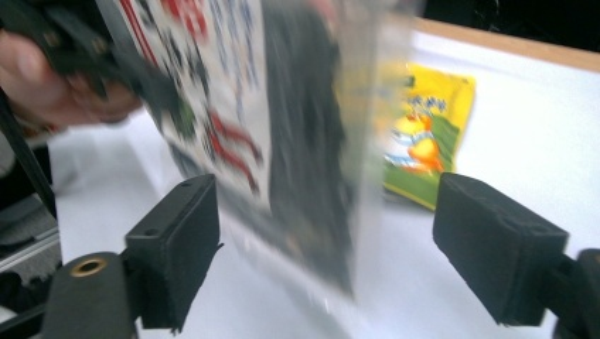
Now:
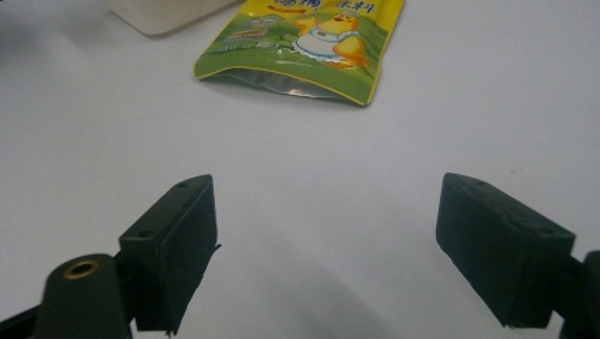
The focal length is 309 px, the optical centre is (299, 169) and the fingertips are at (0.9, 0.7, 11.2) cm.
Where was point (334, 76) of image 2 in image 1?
[410, 181]
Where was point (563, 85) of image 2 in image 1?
out of view
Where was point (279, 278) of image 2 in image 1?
out of view
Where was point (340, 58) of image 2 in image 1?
[414, 161]
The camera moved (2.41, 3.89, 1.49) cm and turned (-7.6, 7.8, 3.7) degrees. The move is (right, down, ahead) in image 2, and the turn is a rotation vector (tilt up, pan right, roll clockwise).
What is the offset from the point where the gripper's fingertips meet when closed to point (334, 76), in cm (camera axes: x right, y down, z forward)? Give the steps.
Match in image 1: (410, 181)
Lens distortion: small
Corrected for the turn = (410, 181) rotated by (7.6, -7.8, -3.7) degrees = (364, 135)
Disparity in y = 135 − 76 = 59 px
Pixels from centre = 135 − 169 = -34 px
Depth = (focal length × move down − pixels from centre × move ahead) / disparity = (309 × 3.89 − (-34) × 1.49) / 59 = (1202.01 − (-50.66)) / 59 = 1252.67 / 59 = 21.2 cm
Right of the camera = (x − centre x) × depth / focal length = (334 − 299) × 21.2 / 309 = 2.4 cm
Down from the camera = (y − centre y) × depth / focal length = (76 − 169) × 21.2 / 309 = -6.4 cm
From the fingertips = (right, down, depth) − fingertips = (2.4, -6.4, 21.2) − (0.9, 0.7, 11.2) = (1.5, -7.1, 10.0) cm
Is that point where the fingertips would close? no
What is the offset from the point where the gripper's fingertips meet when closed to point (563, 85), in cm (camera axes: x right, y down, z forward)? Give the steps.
Match in image 1: out of view, so can't triangulate
Depth ≈ 21.5 cm
Right of the camera ≈ 18.6 cm
Down from the camera ≈ -5.9 cm
From the fingertips = (right, down, depth) − fingertips = (18.6, -5.9, 21.5) − (0.9, 0.7, 11.2) = (17.7, -6.6, 10.3) cm
Is that point where the fingertips would close? no
